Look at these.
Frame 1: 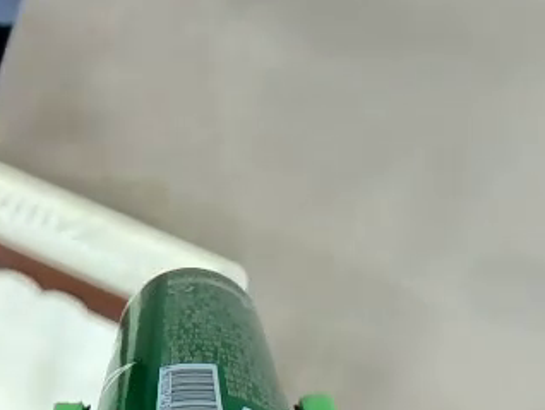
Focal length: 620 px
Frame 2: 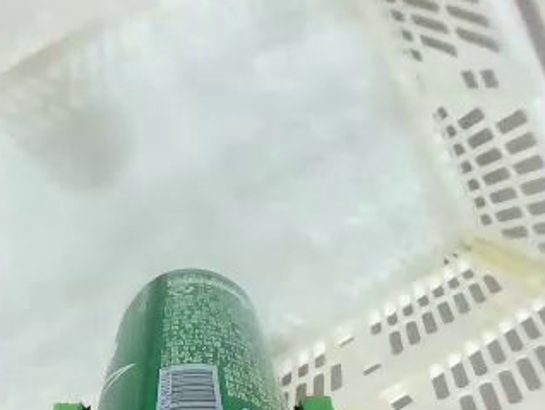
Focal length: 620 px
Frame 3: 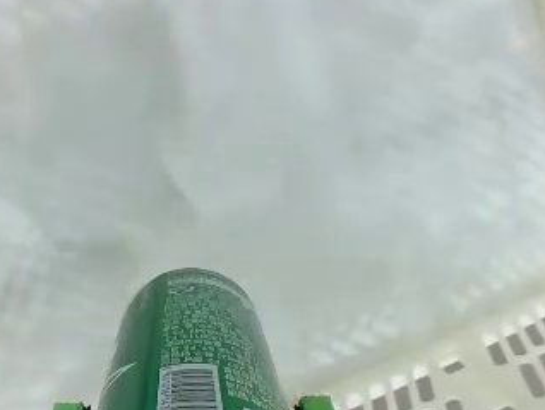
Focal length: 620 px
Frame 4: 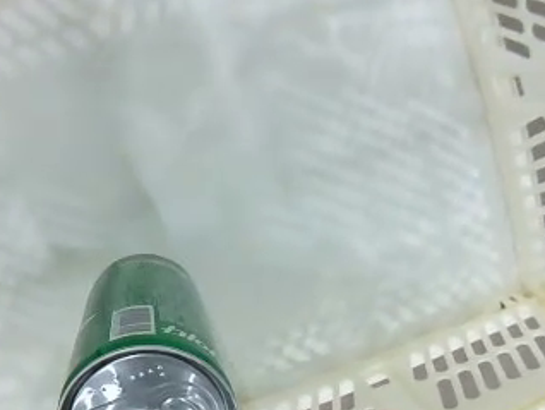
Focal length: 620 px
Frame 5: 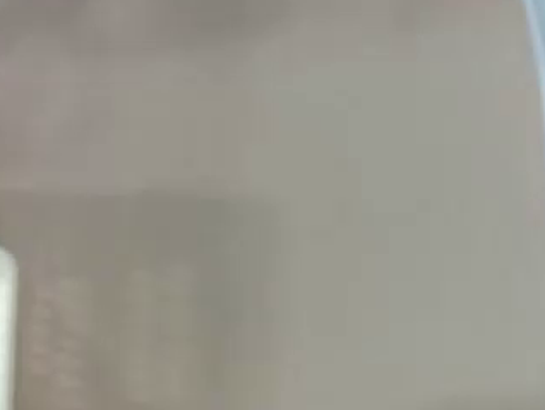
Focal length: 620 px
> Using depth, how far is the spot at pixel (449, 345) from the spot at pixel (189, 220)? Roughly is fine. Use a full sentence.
The vector from the spot at pixel (449, 345) to the spot at pixel (189, 220) has a length of 17 centimetres.
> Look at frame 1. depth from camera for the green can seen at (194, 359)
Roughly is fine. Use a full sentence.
In camera coordinates, the green can seen at (194, 359) has a depth of 14 centimetres.
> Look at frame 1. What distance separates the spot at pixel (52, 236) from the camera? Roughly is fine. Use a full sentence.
The camera sees the spot at pixel (52, 236) at a depth of 36 centimetres.
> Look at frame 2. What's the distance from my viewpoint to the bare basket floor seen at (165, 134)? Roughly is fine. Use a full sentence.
The distance between the lens and the bare basket floor seen at (165, 134) is 35 centimetres.
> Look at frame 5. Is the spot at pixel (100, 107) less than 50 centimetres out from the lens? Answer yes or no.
yes
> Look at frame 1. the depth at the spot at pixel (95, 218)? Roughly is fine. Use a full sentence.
Along the camera's viewing axis, the spot at pixel (95, 218) is 48 centimetres out.
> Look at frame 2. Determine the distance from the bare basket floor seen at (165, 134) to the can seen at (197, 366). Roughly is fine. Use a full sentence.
Measured point to point, the bare basket floor seen at (165, 134) and the can seen at (197, 366) are 23 centimetres apart.
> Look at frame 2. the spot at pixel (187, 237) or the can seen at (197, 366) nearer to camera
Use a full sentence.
In the comparison between the spot at pixel (187, 237) and the can seen at (197, 366), the closer to the camera is the can seen at (197, 366).
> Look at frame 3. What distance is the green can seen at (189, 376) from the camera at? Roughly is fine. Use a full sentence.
Looking through the camera, the green can seen at (189, 376) is about 13 centimetres away.
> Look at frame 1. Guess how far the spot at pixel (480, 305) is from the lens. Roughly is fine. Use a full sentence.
Relative to the camera, the spot at pixel (480, 305) sits at a depth of 50 centimetres.
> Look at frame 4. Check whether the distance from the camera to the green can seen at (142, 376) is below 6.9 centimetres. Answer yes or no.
no
